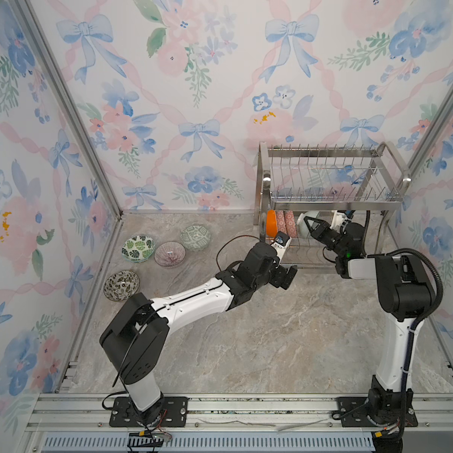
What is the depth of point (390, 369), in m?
0.640
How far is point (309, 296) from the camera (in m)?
0.979
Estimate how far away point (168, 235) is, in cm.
115.0
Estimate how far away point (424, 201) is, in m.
1.035
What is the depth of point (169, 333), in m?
0.493
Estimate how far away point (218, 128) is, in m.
0.983
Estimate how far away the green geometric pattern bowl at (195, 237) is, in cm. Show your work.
Edge pixels: (185, 247), (205, 227)
True size: about 10.8 cm
Size in pixels = sqrt((205 - 185)^2 + (247 - 227)^2) = 28 px
Focal length: about 280 px
Distance = focal length * true size / size in pixels = 280 * 10.8 / 28 = 108.0 cm
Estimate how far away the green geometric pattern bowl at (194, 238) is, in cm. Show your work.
Edge pixels: (184, 227), (205, 248)
True size: about 11.4 cm
Size in pixels = sqrt((205 - 184)^2 + (248 - 227)^2) = 30 px
Distance = focal length * true size / size in pixels = 280 * 11.4 / 30 = 106.4 cm
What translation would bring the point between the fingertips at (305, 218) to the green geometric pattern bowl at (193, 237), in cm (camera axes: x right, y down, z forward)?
-41.9, 6.9, 11.0
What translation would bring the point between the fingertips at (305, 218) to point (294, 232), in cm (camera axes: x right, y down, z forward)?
-3.4, 5.2, 3.2
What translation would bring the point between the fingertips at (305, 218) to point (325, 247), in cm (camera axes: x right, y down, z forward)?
5.0, 10.5, -6.5
